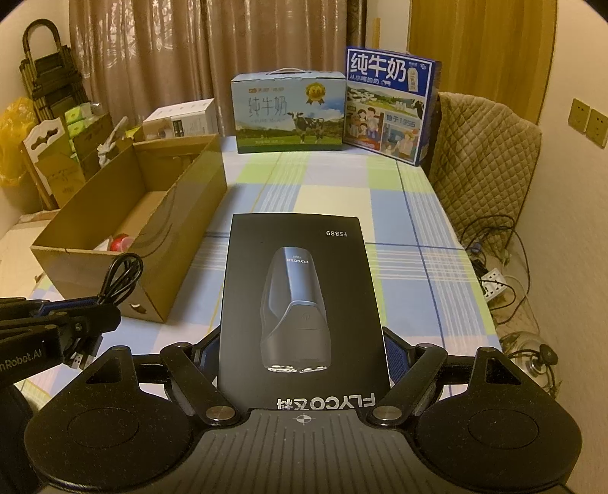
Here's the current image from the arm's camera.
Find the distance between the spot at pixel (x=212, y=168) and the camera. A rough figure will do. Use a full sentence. Judging by eye, the spot at pixel (x=212, y=168) is 0.48 meters from the camera.
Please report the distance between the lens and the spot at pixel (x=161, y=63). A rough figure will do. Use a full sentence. Judging by eye, the spot at pixel (x=161, y=63) is 1.20 meters from the camera.
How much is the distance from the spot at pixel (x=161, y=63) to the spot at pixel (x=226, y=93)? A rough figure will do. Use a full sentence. A straight line from the spot at pixel (x=161, y=63) to the spot at pixel (x=226, y=93) would be 0.47 meters long.
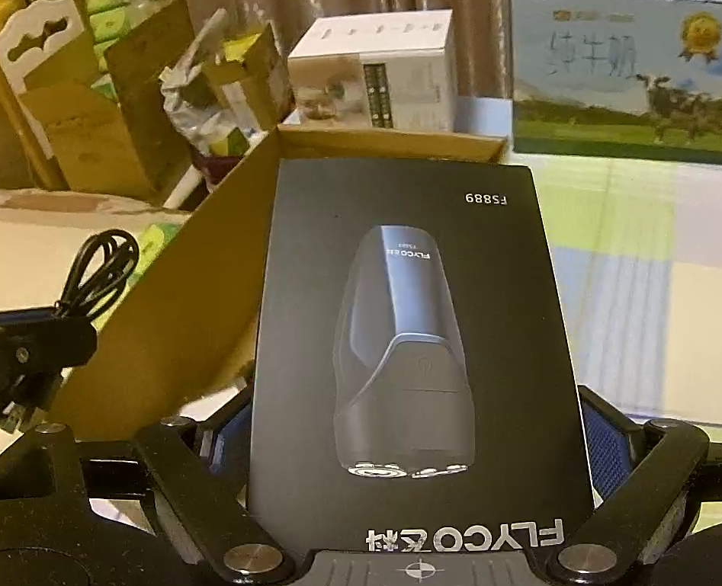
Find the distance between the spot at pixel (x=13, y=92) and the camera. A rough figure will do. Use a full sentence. Judging by eye, the spot at pixel (x=13, y=92) is 1.16 meters from the camera.
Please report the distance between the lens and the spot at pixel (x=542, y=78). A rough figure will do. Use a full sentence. Judging by eye, the spot at pixel (x=542, y=78) is 0.55 meters from the camera.
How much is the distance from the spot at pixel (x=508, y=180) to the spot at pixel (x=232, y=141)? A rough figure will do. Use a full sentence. A straight line from the spot at pixel (x=508, y=180) to the spot at pixel (x=232, y=141) would be 1.10 meters long.
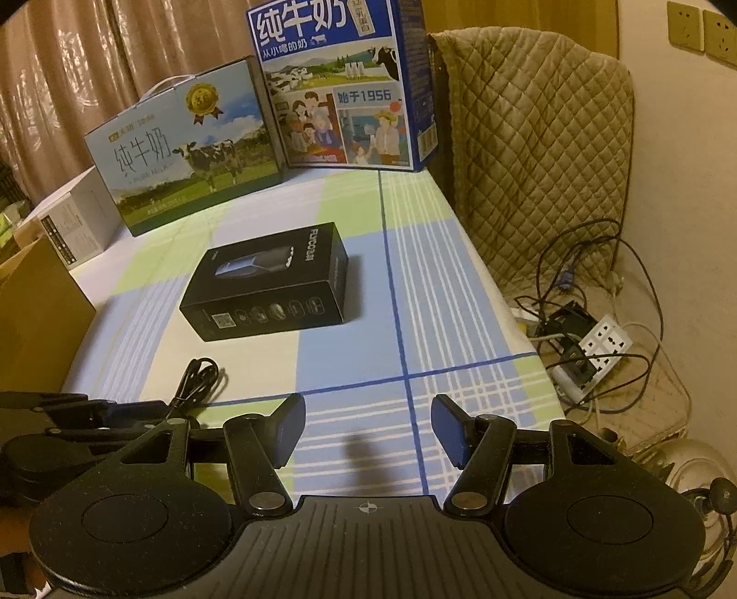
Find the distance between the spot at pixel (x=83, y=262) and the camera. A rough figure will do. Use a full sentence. Judging by eye, the spot at pixel (x=83, y=262) is 0.46 meters from the camera.
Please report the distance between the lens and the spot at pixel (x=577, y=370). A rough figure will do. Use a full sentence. Judging by eye, the spot at pixel (x=577, y=370) is 0.46 meters from the camera.
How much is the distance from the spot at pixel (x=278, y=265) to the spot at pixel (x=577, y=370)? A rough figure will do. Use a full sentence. A straight line from the spot at pixel (x=278, y=265) to the spot at pixel (x=577, y=370) would be 0.46 meters long.
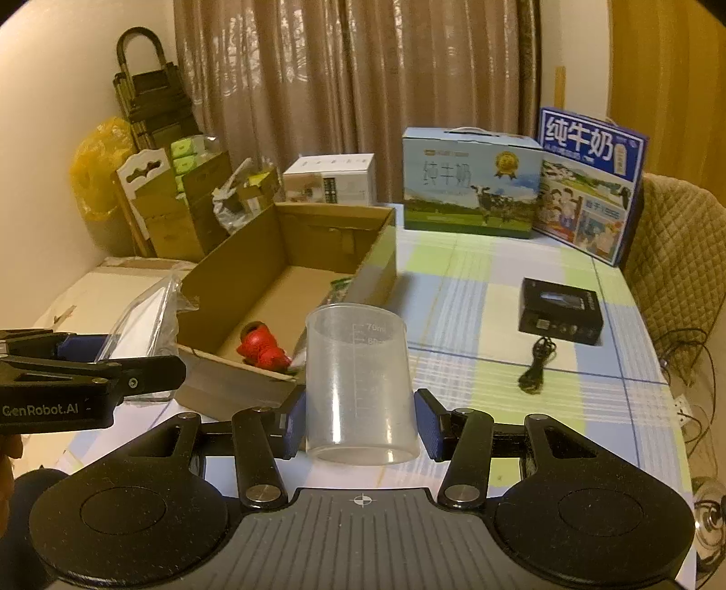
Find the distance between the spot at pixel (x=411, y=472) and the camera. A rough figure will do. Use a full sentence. Judging by eye, the spot at pixel (x=411, y=472) is 0.31 meters from the camera.
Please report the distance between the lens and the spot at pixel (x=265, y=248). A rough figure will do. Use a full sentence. Judging by eye, the spot at pixel (x=265, y=248) is 0.54 meters from the camera.
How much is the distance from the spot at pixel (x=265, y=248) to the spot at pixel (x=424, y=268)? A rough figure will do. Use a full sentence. A straight line from the spot at pixel (x=265, y=248) to the spot at pixel (x=424, y=268) would be 0.27 meters long.
